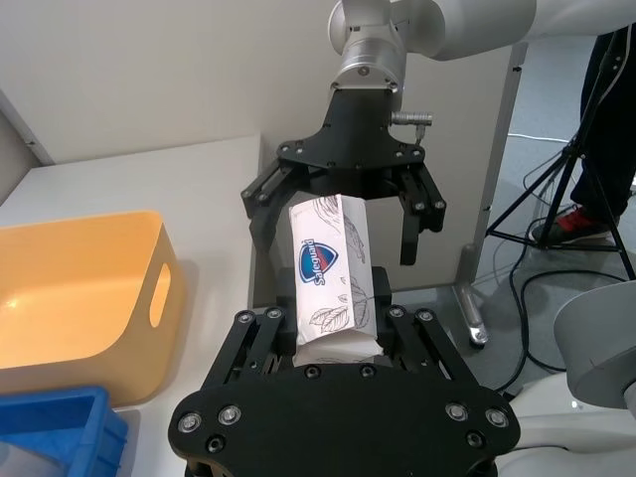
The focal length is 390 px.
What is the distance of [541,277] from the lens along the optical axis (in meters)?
1.49

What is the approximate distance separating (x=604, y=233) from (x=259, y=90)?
147.5cm

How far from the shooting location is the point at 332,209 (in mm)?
165

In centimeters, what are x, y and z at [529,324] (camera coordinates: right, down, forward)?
(74.1, 29.8, 135.3)

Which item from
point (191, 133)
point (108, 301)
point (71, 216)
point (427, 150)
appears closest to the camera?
point (108, 301)

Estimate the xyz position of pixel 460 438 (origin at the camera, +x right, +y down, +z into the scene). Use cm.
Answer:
(3.7, 5.2, 10.0)

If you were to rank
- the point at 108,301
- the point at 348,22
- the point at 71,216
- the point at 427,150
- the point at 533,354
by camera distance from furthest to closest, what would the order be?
the point at 533,354
the point at 427,150
the point at 71,216
the point at 108,301
the point at 348,22

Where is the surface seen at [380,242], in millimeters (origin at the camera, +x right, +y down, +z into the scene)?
(203, 12, 1256)

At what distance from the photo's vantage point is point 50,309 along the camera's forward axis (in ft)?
1.85

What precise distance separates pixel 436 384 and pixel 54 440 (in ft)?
1.56

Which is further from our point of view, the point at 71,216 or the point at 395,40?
the point at 71,216

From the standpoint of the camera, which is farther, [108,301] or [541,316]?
[541,316]

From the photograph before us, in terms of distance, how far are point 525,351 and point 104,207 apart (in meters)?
1.29

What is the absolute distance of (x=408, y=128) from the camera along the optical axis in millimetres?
960

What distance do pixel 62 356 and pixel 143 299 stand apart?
195 millimetres

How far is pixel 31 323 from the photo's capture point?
54.8 centimetres

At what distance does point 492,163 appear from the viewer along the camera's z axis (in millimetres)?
1067

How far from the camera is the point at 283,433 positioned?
0.10 metres

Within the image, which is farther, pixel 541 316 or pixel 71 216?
pixel 541 316

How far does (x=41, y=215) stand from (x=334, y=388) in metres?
0.86

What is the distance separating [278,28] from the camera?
0.75 m

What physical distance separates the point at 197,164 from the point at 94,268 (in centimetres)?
34.7

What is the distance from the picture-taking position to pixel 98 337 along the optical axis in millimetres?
517
